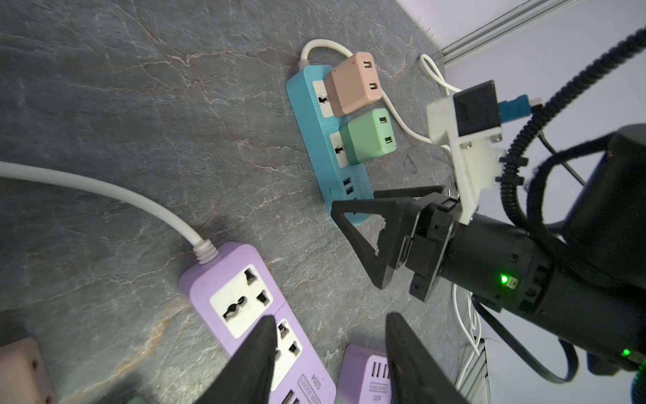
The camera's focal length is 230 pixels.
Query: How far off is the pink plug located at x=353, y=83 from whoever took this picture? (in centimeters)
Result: approximately 20.7 cm
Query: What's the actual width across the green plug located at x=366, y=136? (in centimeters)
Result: approximately 5.0 cm
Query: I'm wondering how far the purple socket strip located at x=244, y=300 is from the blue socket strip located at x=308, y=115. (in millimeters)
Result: approximately 165 mm
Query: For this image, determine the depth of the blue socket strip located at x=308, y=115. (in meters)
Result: approximately 0.228 m
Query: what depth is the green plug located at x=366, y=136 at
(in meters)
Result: approximately 0.216 m
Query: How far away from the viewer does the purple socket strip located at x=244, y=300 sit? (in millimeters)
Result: approximately 159 mm
